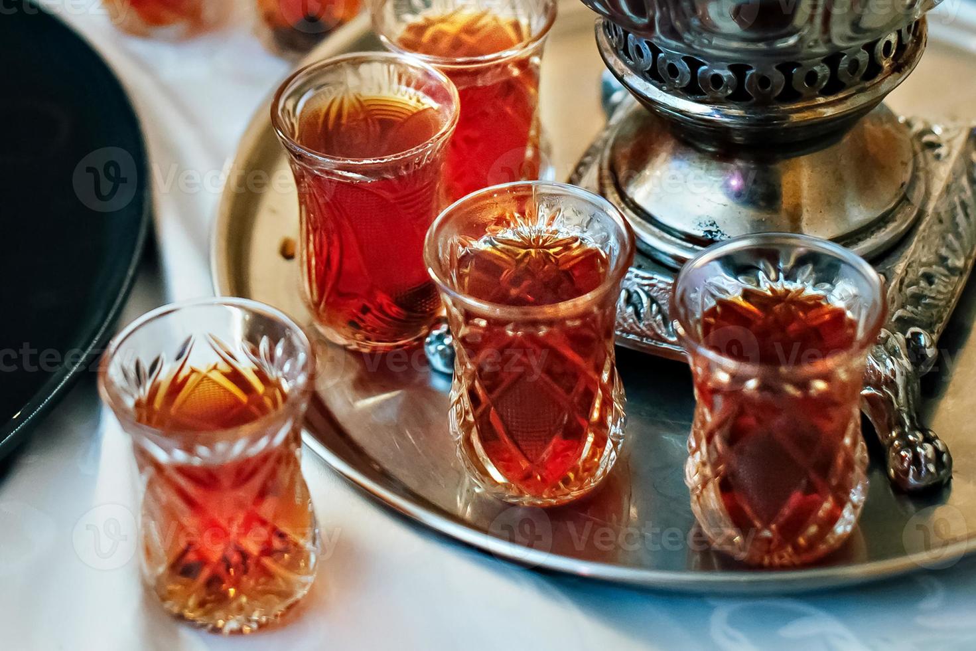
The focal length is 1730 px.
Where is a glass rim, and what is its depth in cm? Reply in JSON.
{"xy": [215, 433], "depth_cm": 46.3}
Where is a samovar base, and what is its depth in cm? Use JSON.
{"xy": [758, 184], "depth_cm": 54.3}
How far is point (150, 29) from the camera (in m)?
0.75
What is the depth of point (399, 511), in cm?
52.4
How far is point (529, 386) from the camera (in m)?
0.50
